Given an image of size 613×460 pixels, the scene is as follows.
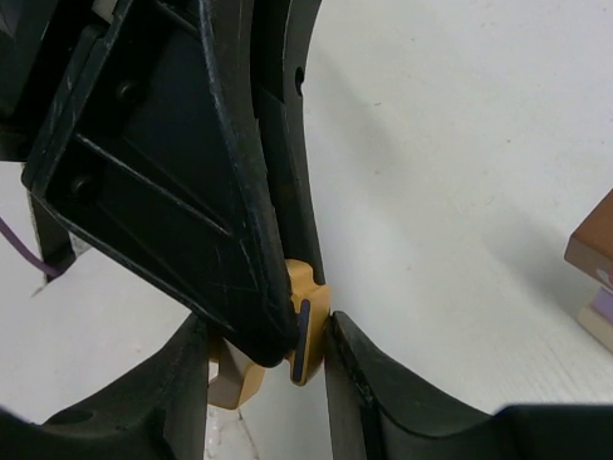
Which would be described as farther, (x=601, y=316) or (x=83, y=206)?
(x=601, y=316)

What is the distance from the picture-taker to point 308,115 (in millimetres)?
398

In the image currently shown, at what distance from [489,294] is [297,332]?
0.647 feet

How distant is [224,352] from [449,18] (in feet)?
1.13

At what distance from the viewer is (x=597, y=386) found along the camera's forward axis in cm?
26.1

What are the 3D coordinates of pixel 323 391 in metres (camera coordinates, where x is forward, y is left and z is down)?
(0.306, -0.010, 0.101)

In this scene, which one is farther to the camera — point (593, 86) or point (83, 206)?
point (593, 86)

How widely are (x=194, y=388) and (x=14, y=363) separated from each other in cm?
37.8

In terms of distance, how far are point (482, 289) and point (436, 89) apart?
0.503 ft

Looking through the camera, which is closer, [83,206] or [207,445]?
[83,206]

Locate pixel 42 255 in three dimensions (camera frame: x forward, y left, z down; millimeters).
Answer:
(432, 240, 23)

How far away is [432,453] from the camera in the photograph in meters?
0.05

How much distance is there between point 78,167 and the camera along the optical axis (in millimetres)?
126

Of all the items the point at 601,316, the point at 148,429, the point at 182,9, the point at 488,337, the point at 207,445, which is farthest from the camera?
the point at 207,445

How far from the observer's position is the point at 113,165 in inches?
5.04

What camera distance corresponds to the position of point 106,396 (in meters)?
0.08

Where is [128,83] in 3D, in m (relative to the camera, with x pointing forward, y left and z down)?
(0.121, 0.044, -0.036)

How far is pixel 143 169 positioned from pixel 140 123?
0.01 meters

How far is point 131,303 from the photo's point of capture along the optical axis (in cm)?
38.1

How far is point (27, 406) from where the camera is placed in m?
0.38

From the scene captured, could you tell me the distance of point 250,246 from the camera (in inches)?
4.91

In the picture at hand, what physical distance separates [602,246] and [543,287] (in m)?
0.10

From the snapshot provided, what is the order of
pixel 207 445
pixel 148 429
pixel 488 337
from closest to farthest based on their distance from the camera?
pixel 148 429
pixel 488 337
pixel 207 445
